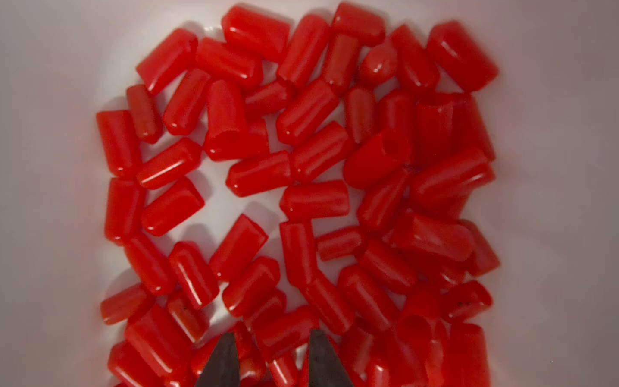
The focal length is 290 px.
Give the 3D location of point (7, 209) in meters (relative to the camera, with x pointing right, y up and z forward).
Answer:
(-0.079, -0.004, 0.065)

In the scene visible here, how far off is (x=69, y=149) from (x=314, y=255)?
0.090 meters

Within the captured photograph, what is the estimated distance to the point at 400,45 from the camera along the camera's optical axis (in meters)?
0.102

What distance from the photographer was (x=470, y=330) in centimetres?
11.5

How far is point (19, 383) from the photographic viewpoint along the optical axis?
0.071 meters

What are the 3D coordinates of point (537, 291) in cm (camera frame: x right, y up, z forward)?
(6.6, -2.7, 9.7)

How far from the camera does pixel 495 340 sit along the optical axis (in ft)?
0.371

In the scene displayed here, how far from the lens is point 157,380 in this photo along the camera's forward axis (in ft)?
0.351

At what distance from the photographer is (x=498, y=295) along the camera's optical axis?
0.363 ft

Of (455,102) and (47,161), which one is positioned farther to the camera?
(455,102)

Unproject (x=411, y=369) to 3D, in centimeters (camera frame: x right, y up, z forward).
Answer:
(3.5, -5.8, 11.2)

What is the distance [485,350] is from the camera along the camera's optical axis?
11.5 centimetres

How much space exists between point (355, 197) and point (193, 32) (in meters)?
0.082

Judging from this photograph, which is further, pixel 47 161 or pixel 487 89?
pixel 487 89

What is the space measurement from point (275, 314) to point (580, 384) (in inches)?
3.37

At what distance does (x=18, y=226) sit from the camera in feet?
0.224

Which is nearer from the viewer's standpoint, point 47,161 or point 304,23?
point 47,161

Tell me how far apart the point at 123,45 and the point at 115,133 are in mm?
29

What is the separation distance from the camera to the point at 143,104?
96mm
